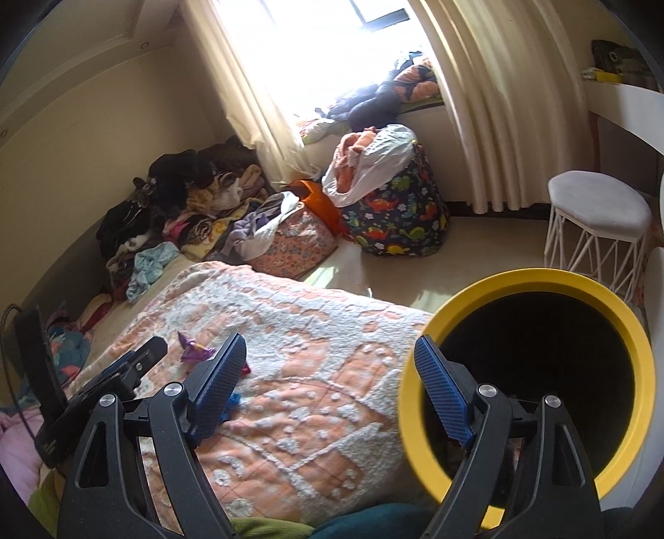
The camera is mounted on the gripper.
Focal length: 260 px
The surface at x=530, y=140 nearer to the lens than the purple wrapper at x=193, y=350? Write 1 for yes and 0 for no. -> 0
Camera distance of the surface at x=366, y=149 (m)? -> 0.974 metres.
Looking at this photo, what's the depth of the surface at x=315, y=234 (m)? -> 1.517 metres.
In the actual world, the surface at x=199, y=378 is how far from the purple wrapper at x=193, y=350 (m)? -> 0.354 metres.
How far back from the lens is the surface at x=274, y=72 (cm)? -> 141.3 centimetres.
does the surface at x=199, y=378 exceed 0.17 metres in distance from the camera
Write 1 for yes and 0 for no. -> 0
